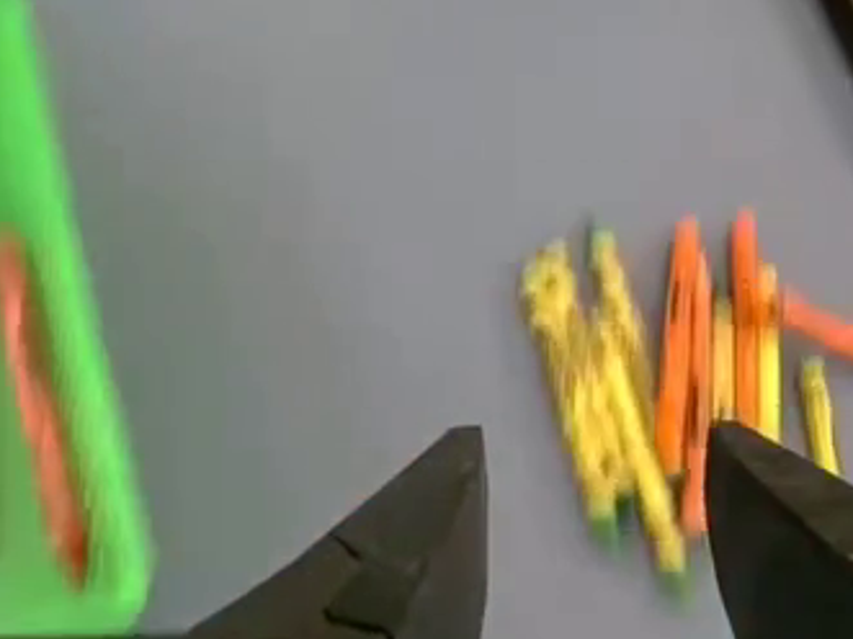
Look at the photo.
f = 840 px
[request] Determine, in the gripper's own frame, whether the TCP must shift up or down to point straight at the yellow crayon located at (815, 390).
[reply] down
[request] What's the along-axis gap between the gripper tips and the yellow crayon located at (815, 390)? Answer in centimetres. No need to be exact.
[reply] about 16 centimetres
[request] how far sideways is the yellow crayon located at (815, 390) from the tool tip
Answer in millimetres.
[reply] right by 91 millimetres
